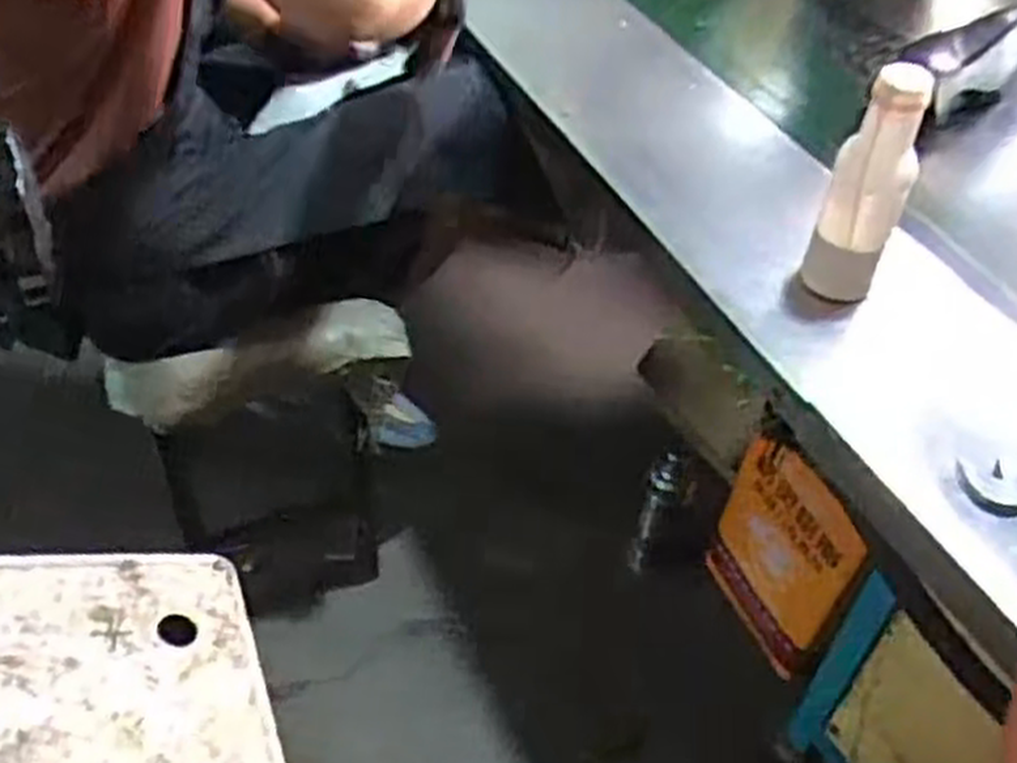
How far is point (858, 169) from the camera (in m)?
0.781
